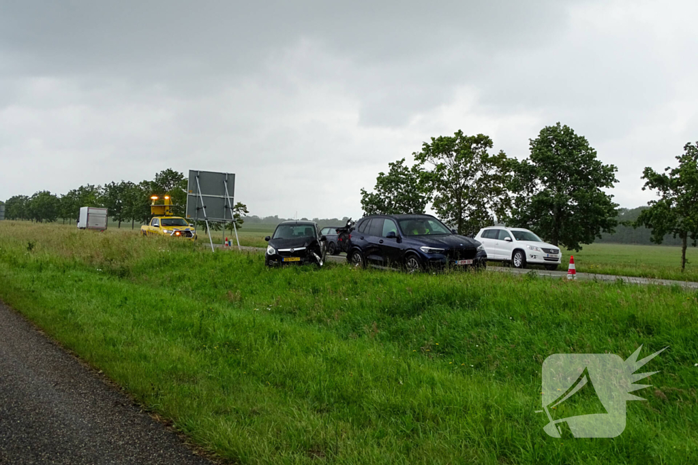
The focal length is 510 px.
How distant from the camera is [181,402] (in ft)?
15.8

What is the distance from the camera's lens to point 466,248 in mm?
13516

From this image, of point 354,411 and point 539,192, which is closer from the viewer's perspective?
point 354,411

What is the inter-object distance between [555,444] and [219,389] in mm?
3280

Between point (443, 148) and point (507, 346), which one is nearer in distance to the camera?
point (507, 346)

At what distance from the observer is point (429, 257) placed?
1323 cm

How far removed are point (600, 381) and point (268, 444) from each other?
3646mm

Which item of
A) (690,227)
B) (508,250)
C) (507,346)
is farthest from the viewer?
(690,227)

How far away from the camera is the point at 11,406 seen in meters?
4.72

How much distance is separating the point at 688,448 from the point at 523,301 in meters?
4.42

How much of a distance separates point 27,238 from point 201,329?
999 inches

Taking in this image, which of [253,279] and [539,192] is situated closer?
[253,279]

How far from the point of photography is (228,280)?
15.2m

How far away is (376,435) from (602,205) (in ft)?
105

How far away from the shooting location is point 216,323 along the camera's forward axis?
8.64 meters

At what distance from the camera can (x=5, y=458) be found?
12.0ft

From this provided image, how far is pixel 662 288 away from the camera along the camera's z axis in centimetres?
854

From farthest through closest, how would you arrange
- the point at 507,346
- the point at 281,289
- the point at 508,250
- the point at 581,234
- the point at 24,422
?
the point at 581,234
the point at 508,250
the point at 281,289
the point at 507,346
the point at 24,422

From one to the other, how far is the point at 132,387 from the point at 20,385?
4.02 ft

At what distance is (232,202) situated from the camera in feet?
75.3

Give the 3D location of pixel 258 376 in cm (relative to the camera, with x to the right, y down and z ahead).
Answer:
(-105, 169, 591)

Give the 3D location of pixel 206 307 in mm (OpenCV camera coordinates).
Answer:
(-2959, 1554, 10484)

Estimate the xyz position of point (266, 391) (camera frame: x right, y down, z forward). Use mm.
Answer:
(-861, 1672, 5305)
